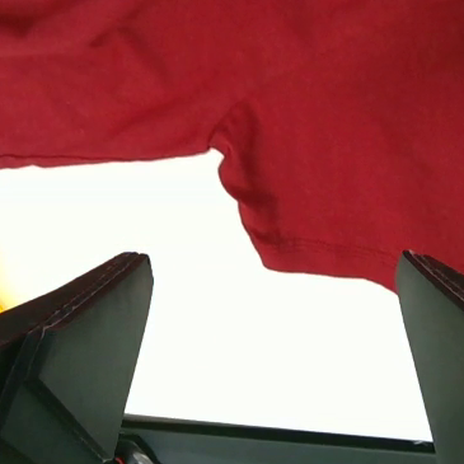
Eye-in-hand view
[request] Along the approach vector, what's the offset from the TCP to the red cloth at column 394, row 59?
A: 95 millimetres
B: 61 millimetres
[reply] A: 95 millimetres
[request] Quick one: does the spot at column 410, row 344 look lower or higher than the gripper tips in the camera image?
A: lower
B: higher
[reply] A: lower
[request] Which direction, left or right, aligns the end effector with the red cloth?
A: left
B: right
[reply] B: right
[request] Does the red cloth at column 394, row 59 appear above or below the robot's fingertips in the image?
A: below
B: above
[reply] B: above
